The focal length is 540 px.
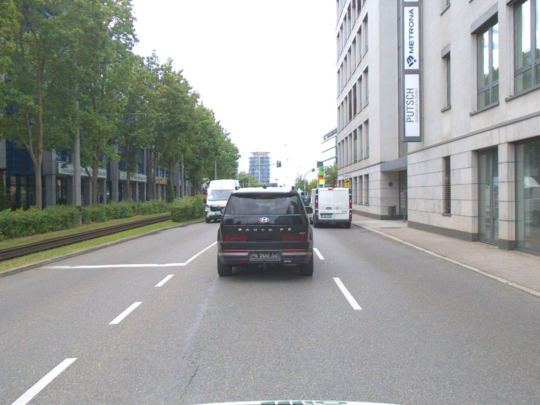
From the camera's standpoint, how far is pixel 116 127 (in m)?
39.7

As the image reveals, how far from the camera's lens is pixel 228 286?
9615 mm

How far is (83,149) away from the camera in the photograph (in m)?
31.3

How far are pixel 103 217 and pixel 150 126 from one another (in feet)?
41.9

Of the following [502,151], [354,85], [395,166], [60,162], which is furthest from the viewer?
[354,85]

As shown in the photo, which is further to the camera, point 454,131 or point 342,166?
point 342,166

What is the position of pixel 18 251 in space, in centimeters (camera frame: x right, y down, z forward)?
(-853, 159, 1858)

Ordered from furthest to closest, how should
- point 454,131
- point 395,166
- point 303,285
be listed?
point 395,166 > point 454,131 > point 303,285

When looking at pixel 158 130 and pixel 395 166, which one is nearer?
pixel 395 166

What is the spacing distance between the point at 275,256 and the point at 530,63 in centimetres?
882

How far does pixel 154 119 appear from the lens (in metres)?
43.9

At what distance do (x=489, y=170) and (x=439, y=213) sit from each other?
437 centimetres

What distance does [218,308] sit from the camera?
7.63m

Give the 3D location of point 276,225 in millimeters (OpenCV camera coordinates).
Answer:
(117, 397, 9612)

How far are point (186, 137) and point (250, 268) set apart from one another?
49814mm

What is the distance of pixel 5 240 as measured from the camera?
20815 mm

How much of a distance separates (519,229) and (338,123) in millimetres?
41064

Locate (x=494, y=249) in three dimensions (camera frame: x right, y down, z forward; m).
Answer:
(6.07, 1.20, 14.65)

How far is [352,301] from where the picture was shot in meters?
8.08

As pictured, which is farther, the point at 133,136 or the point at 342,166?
the point at 342,166

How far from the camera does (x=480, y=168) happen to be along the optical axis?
17.1 m

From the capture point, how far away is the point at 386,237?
816 inches

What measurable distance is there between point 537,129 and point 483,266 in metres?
3.60
